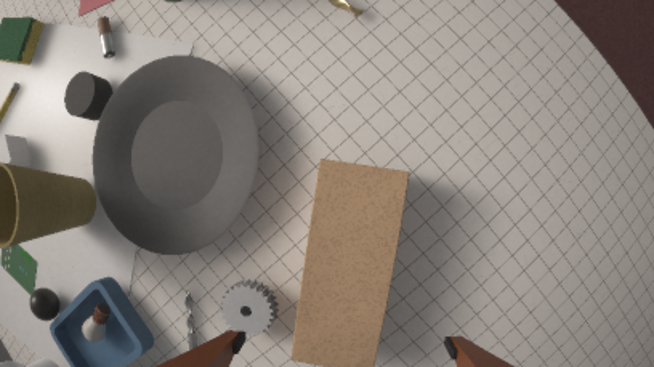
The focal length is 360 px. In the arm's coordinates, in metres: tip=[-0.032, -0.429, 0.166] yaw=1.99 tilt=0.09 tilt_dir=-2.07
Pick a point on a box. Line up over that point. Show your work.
Box: at (348, 265)
Where the gripper would land: (355, 277)
Gap right in the image ≈ -0.005 m
Gap up in the image ≈ 0.010 m
Image right, in the arm's axes = (cos(yaw), sin(yaw)) = (cos(1.99), sin(1.99)) = (-0.407, 0.913)
Image up, in the arm's axes = (-sin(yaw), cos(yaw)) = (-0.913, -0.407)
Move = gap right × image right + gap up × image up = -0.005 × (-0.407, 0.913) + 0.010 × (-0.913, -0.407) = (-0.007, -0.009) m
New position = tip + move = (-0.032, -0.429) + (-0.007, -0.009) = (-0.039, -0.438) m
Distance to move = √((-0.007)² + (-0.009)²) = 0.011 m
Already lined up (within 0.02 m)? 0.011 < 0.02, so yes
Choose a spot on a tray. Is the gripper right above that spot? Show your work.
Tray: at (114, 342)
Where the gripper would land: (355, 277)
Gap right in the image ≈ -0.258 m
Gap up in the image ≈ -0.110 m
Image right, in the arm's axes = (cos(yaw), sin(yaw)) = (cos(1.99), sin(1.99)) = (-0.407, 0.913)
Image up, in the arm's axes = (-sin(yaw), cos(yaw)) = (-0.913, -0.407)
Move = gap right × image right + gap up × image up = -0.258 × (-0.407, 0.913) + (-0.110) × (-0.913, -0.407) = (0.205, -0.191) m
New position = tip + move = (-0.032, -0.429) + (0.205, -0.191) = (0.173, -0.620) m
Distance to move = √(0.205² + (-0.191)²) = 0.280 m
Lined up (within 0.02 m)? 0.280 ≥ 0.02, so no
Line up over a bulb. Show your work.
Bulb: at (96, 324)
Where the gripper would land: (355, 277)
Gap right in the image ≈ -0.261 m
Gap up in the image ≈ -0.082 m
Image right, in the arm's axes = (cos(yaw), sin(yaw)) = (cos(1.99), sin(1.99)) = (-0.407, 0.913)
Image up, in the arm's axes = (-sin(yaw), cos(yaw)) = (-0.913, -0.407)
Move = gap right × image right + gap up × image up = -0.261 × (-0.407, 0.913) + (-0.082) × (-0.913, -0.407) = (0.181, -0.205) m
New position = tip + move = (-0.032, -0.429) + (0.181, -0.205) = (0.149, -0.634) m
Distance to move = √(0.181² + (-0.205)²) = 0.273 m
Already lined up (within 0.02 m)? 0.273 ≥ 0.02, so no
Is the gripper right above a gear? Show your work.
Gear: at (255, 300)
Where the gripper would land: (355, 277)
Gap right in the image ≈ -0.083 m
Gap up in the image ≈ -0.030 m
Image right, in the arm's axes = (cos(yaw), sin(yaw)) = (cos(1.99), sin(1.99)) = (-0.407, 0.913)
Image up, in the arm's axes = (-sin(yaw), cos(yaw)) = (-0.913, -0.407)
Move = gap right × image right + gap up × image up = -0.083 × (-0.407, 0.913) + (-0.030) × (-0.913, -0.407) = (0.061, -0.064) m
New position = tip + move = (-0.032, -0.429) + (0.061, -0.064) = (0.029, -0.493) m
Distance to move = √(0.061² + (-0.064)²) = 0.088 m
Lined up (within 0.02 m)? 0.088 ≥ 0.02, so no
